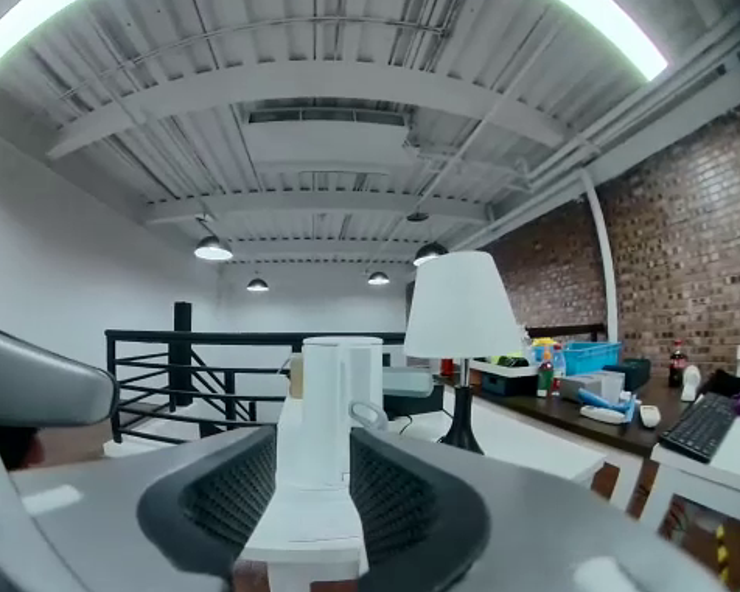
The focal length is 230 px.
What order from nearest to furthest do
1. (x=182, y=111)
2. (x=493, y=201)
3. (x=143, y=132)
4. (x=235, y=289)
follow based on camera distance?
(x=182, y=111)
(x=143, y=132)
(x=493, y=201)
(x=235, y=289)

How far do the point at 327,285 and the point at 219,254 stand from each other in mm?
2866

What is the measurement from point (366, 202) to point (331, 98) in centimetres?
159.5

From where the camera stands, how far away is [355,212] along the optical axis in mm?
3268

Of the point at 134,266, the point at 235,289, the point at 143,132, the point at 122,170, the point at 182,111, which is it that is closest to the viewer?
the point at 182,111

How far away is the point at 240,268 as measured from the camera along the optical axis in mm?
4828

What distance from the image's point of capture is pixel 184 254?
3.585 metres

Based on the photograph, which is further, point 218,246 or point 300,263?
point 300,263

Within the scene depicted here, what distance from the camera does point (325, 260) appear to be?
534.1 centimetres

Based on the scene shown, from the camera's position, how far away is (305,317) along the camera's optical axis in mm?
4992

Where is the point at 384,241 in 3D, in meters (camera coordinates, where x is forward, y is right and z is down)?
(5.157, 0.338, -1.186)

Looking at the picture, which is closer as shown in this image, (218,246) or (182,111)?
(182,111)

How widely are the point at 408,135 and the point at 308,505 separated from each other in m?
2.895

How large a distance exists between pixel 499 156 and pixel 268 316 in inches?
194.09

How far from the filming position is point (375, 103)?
6.113 ft

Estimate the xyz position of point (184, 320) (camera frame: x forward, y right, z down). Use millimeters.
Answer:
(2032, -2003, 253)

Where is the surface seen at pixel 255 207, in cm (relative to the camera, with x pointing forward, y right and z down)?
(289.2, -152.8, -126.3)

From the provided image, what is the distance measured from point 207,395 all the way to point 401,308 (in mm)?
4825

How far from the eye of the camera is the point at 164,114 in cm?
112.1

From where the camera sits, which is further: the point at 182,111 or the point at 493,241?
the point at 493,241

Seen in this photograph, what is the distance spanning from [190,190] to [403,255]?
174.80 inches

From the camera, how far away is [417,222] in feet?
14.616

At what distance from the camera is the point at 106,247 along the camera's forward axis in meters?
1.765
